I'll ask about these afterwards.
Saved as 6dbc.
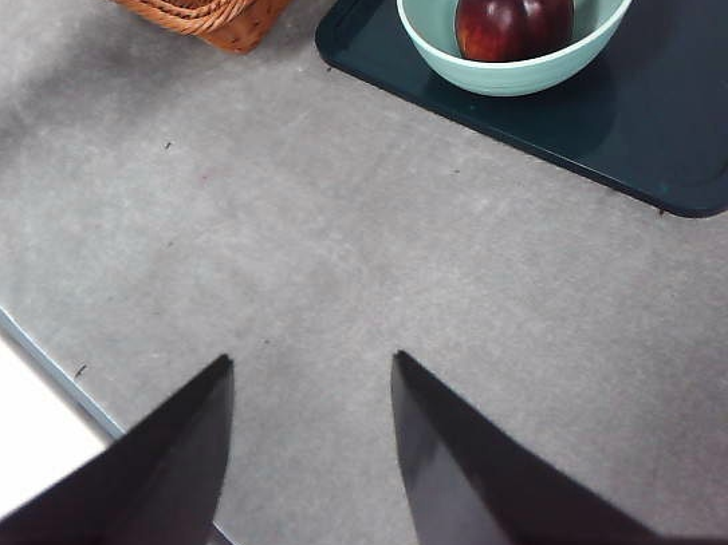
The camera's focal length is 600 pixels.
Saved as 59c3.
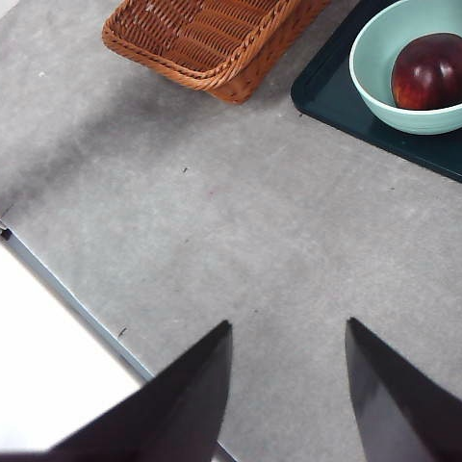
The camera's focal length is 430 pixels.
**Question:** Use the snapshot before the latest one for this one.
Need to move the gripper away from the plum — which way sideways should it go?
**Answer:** left

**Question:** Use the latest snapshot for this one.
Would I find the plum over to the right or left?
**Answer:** right

